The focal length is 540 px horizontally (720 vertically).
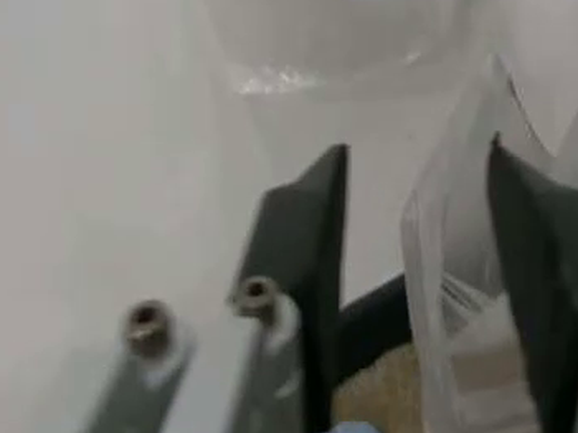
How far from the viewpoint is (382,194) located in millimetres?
367

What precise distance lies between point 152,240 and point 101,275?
34mm

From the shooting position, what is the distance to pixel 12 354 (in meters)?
0.355

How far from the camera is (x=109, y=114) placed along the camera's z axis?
30.1 cm

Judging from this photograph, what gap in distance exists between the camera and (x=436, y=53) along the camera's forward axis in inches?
12.87

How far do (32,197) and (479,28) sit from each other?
272 millimetres

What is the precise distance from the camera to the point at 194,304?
37.0 centimetres

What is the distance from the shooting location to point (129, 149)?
313 millimetres

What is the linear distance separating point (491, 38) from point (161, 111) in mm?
207

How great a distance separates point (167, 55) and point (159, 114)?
27 mm

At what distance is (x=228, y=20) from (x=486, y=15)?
0.167m

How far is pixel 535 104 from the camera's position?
1.198 ft

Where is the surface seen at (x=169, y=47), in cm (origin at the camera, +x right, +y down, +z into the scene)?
(-6.1, -6.7, 29.2)

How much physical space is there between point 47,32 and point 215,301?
0.161 metres

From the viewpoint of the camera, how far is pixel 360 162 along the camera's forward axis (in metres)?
0.353

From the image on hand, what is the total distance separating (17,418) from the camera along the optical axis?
1.240 ft

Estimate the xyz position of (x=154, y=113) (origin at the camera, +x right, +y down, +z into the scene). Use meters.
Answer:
(-0.072, -0.043, 0.307)

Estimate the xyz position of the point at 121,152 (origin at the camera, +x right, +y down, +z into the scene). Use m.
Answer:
(-0.090, -0.027, 0.312)
